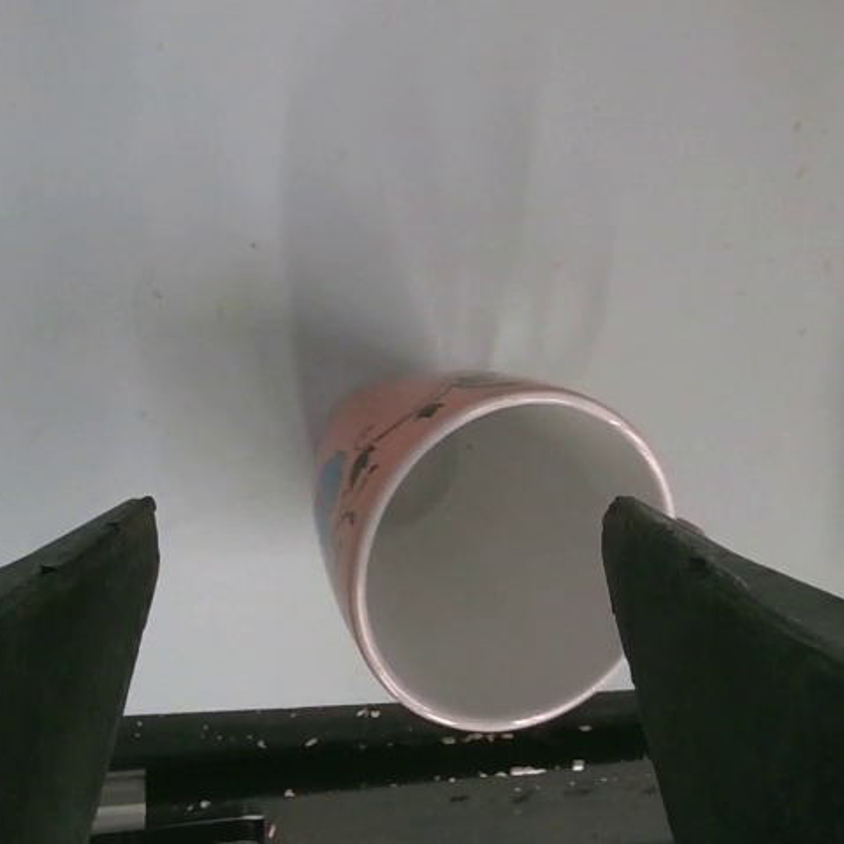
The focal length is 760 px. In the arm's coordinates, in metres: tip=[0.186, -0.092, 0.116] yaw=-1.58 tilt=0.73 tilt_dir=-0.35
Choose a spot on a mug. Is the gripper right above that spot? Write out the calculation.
Mug: at (489, 545)
Where the gripper would land: (360, 500)
Offset right in the image ≈ 0.055 m
Offset up in the image ≈ -0.034 m
Image right, in the arm's axes = (cos(yaw), sin(yaw)) = (cos(-1.58), sin(-1.58)) = (-0.009, -1.000)
Image up, in the arm's axes = (-sin(yaw), cos(yaw)) = (1.000, -0.009)
Move = offset right · image right + offset up · image up = 0.055 · (-0.009, -1.000) + (-0.034) · (1.000, -0.009) = (-0.034, -0.055) m
Goal = tip + move = (0.186, -0.092) + (-0.034, -0.055) = (0.152, -0.147) m
Distance to move = √((-0.034)² + (-0.055)²) = 0.065 m
Lined up (within 0.02 m)? 0.065 ≥ 0.02, so no
